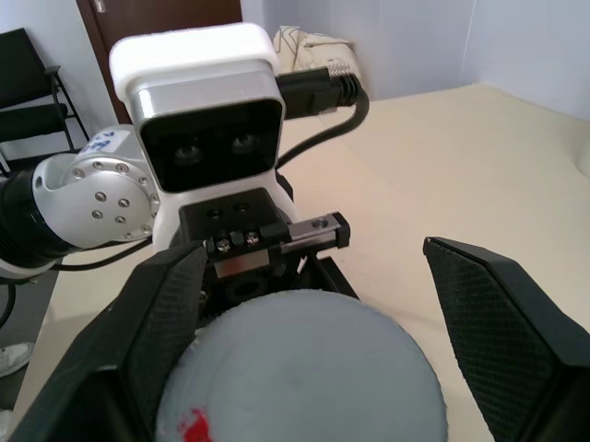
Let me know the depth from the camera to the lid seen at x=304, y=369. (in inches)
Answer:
2.6
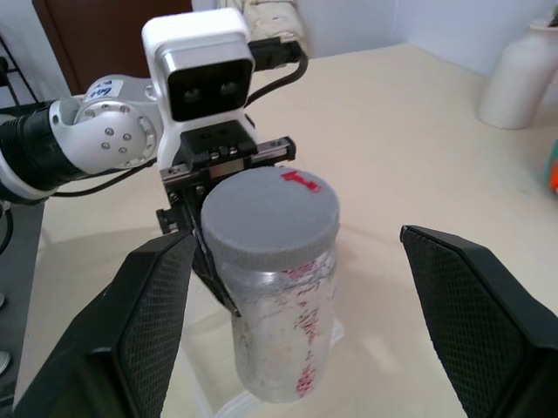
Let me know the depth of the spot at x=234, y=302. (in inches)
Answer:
5.1
